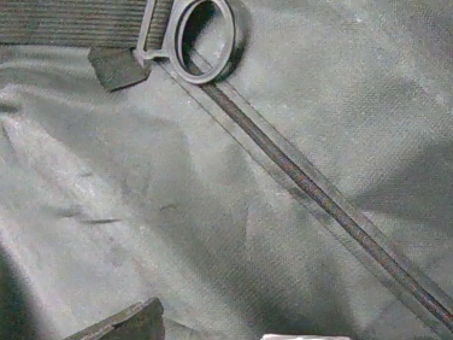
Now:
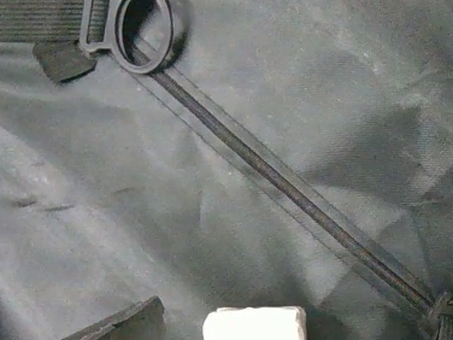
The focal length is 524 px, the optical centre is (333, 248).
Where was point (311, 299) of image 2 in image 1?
[354, 326]
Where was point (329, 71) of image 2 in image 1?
[388, 96]
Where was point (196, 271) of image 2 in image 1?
[240, 292]
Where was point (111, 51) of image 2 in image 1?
[169, 59]
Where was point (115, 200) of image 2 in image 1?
[160, 215]
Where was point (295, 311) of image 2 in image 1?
out of view
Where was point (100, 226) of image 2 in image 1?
[144, 240]
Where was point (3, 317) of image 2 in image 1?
[39, 326]
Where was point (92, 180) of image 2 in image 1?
[138, 193]
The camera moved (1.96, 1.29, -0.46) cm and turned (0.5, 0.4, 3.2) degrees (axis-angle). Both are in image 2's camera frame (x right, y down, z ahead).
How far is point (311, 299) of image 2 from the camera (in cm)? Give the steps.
Match in image 1: (354, 326)
Lens distortion: small
With the camera's turn undone = (354, 326) rotated by (-0.5, -0.4, -3.2) degrees = (355, 329)
Shift in x = 355 - 311 = 44 px
Pixels from centre = 355 - 333 = 22 px
Depth = (focal length * move right - pixels from centre * move ahead) / shift = (524 * 1.96 - 22 * (-0.46)) / 44 = (1027.04 - (-10.12)) / 44 = 1037.16 / 44 = 23.6 cm
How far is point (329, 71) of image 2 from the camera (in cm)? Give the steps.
Match in image 1: (388, 96)
Lens distortion: small
With the camera's turn undone = (388, 96) rotated by (-0.5, -0.4, -3.2) degrees = (376, 98)
Shift in x = 376 - 329 = 47 px
Pixels from centre = 376 - 333 = 43 px
Depth = (focal length * move right - pixels from centre * move ahead) / shift = (524 * 1.96 - 43 * (-0.46)) / 47 = (1027.04 - (-19.78)) / 47 = 1046.82 / 47 = 22.3 cm
